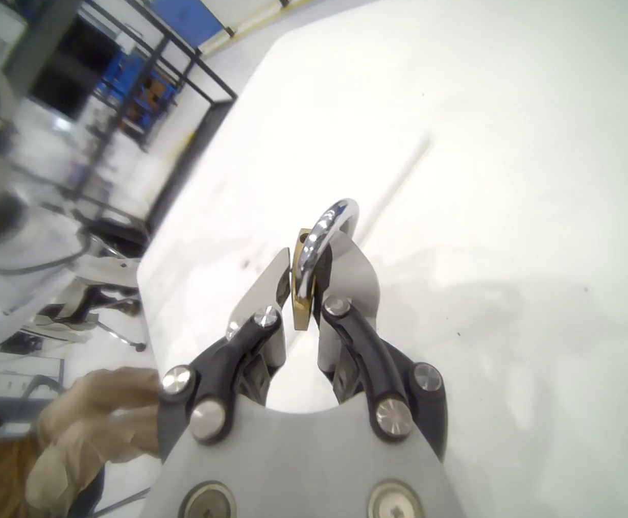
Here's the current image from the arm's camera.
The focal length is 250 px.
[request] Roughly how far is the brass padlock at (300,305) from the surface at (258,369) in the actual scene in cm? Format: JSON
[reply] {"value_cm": 3.6}
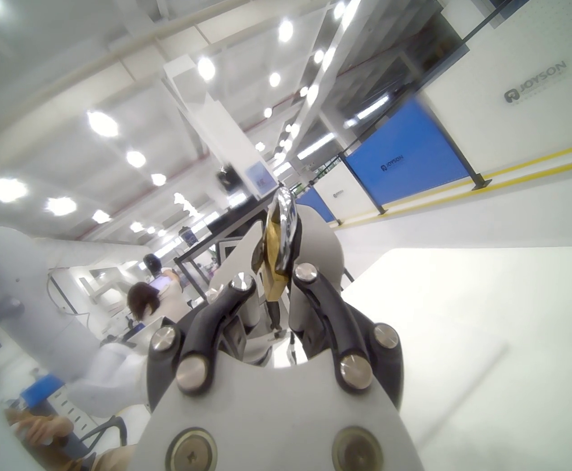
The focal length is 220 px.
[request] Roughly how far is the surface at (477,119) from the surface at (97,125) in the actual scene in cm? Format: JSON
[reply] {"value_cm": 395.3}
